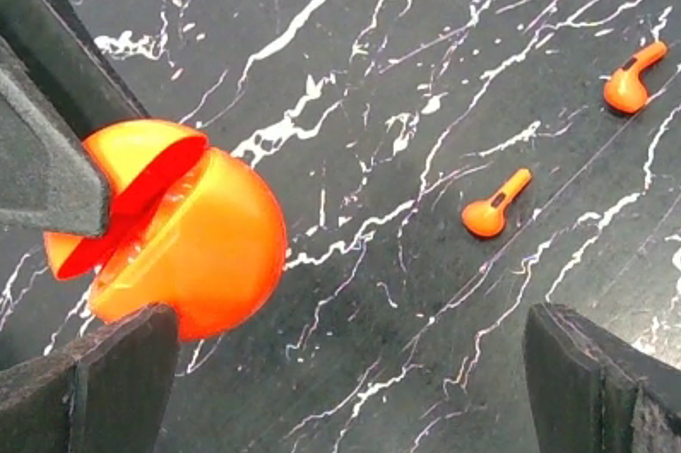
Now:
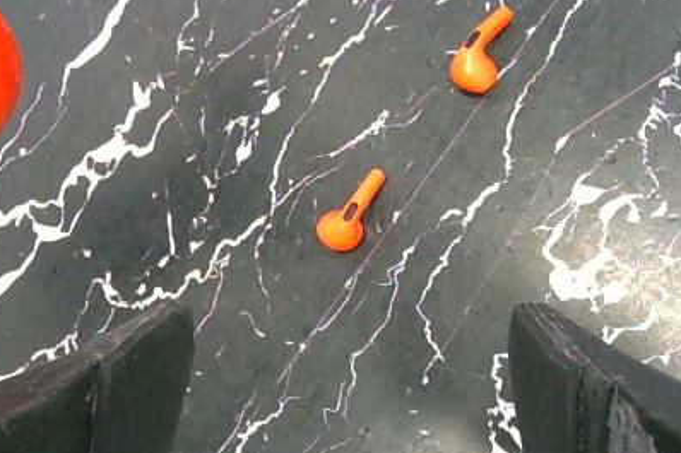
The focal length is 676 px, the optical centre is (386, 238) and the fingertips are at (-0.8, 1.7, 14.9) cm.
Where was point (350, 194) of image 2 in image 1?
[496, 188]
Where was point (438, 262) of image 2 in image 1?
[571, 258]
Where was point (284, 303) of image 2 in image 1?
[420, 279]
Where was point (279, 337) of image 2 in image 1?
[411, 309]
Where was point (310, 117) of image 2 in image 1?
[466, 120]
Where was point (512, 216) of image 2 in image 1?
[647, 224]
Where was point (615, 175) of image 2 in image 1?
out of view
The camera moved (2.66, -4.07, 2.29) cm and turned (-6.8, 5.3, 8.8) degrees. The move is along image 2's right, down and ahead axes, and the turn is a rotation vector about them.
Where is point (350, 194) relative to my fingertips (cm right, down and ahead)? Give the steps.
Match in image 1: (496, 188)
Lens distortion: small
With the camera's turn undone = (496, 188) rotated by (6.8, -5.3, -8.8) degrees = (419, 96)
Parallax in y = 96 − 194 = -98 px
Pixels from centre = 96 − 238 = -142 px
Depth = (focal length × move down − pixels from centre × move ahead) ÷ parallax = (676 × (-4.07) − (-142) × 2.29) ÷ (-98) = (-2751.32 − (-325.18)) ÷ (-98) = -2426.14 ÷ (-98) = 24.8 cm
Right of the camera = (x − centre x) × depth ÷ focal length = (350 − 386) × 24.8 ÷ 676 = -1.3 cm
Down from the camera = (y − centre y) × depth ÷ focal length = (194 − 238) × 24.8 ÷ 676 = -1.6 cm
Offset = (right, down, depth) − fingertips = (-1.3, -1.6, 24.8) − (-0.8, 1.7, 14.9) = (-0.5, -3.3, 9.9) cm
Would the fingertips close on that exact spot? no
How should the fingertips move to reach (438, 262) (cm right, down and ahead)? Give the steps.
Match in image 1: (571, 258)
Lens distortion: small
With the camera's turn undone = (571, 258) rotated by (6.8, -5.3, -8.8) degrees = (501, 155)
Parallax in y = 155 − 262 = -107 px
Pixels from centre = 155 − 238 = -83 px
Depth = (focal length × move down − pixels from centre × move ahead) ÷ parallax = (676 × (-4.07) − (-83) × 2.29) ÷ (-107) = (-2751.32 − (-190.07)) ÷ (-107) = -2561.25 ÷ (-107) = 23.9 cm
Right of the camera = (x − centre x) × depth ÷ focal length = (438 − 386) × 23.9 ÷ 676 = 1.8 cm
Down from the camera = (y − centre y) × depth ÷ focal length = (262 − 238) × 23.9 ÷ 676 = 0.8 cm
Offset = (right, down, depth) − fingertips = (1.8, 0.8, 23.9) − (-0.8, 1.7, 14.9) = (2.6, -0.9, 9.0) cm
Would the fingertips close on that exact spot? no
